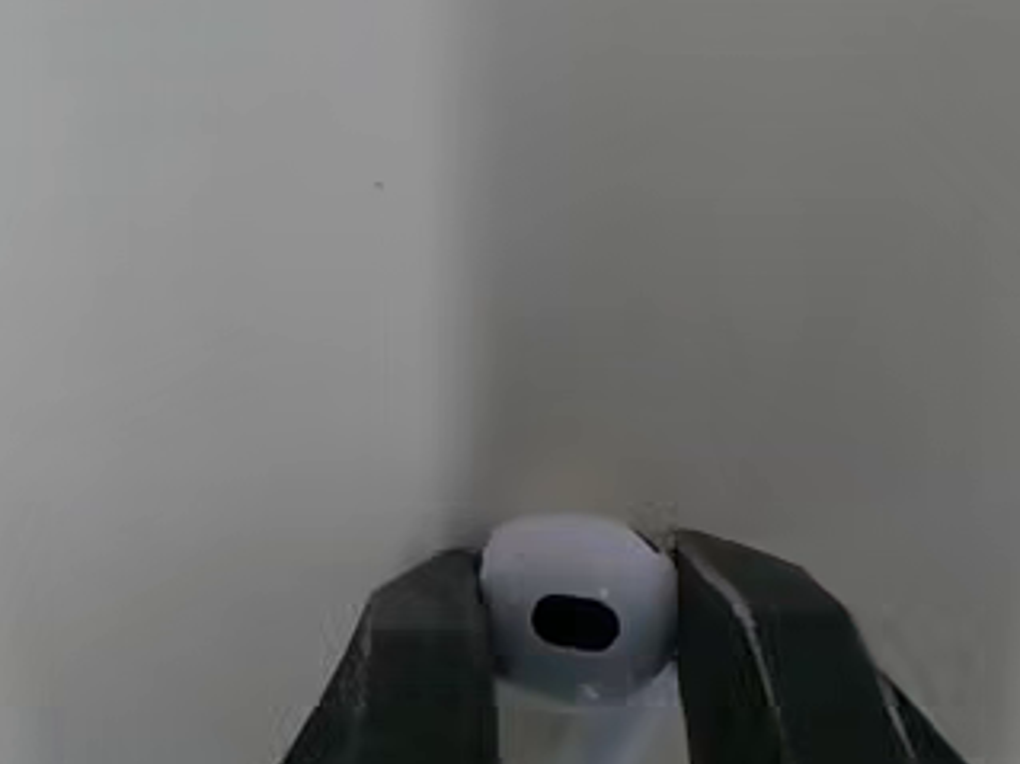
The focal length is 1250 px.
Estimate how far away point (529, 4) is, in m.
0.085
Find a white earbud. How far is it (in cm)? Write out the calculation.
Location: (583, 596)
Endpoints: (524, 690), (671, 662)
Size in pixels = √((671 − 524)² + (690 − 662)²) = 150 px
Actual size ≈ 1.1 cm
Depth = focal length × actual size ÷ size in pixels = 1250 × 1.1 ÷ 150 = 9.2 cm
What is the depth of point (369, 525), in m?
0.099
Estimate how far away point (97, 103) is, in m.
0.087
